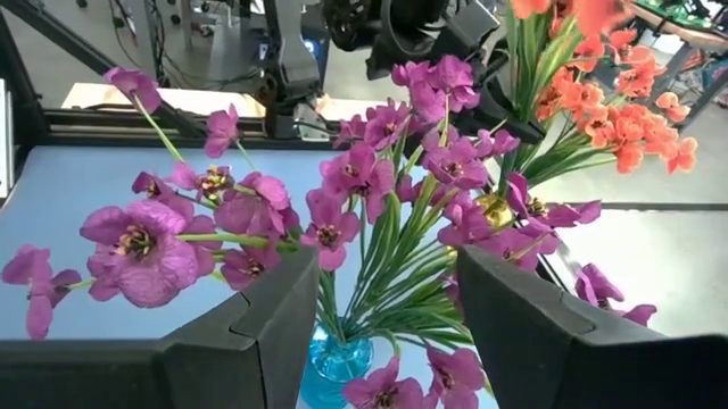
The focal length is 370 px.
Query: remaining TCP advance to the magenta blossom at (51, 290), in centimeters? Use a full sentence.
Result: The forward distance from the fingertips along the gripper's axis to the magenta blossom at (51, 290) is 2.2 cm.
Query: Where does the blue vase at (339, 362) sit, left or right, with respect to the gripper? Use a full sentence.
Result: To bring the tool in line with the blue vase at (339, 362), nudge it left.
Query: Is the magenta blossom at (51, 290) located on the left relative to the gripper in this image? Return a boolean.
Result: true
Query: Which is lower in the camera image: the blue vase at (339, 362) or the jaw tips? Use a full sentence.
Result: In the camera image, the blue vase at (339, 362) appears lower than the jaw tips.
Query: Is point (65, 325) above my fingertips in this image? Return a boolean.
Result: False.
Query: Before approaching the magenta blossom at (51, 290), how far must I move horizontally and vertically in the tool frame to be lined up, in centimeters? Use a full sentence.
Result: The alignment correction needed for the magenta blossom at (51, 290) in gripper coordinates is 12.8 cm to the left and 2.5 cm down.
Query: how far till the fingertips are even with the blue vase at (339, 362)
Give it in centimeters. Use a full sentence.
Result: Counting only the direction the gripper points, the blue vase at (339, 362) is ahead of the jaw tips by 14.8 cm.
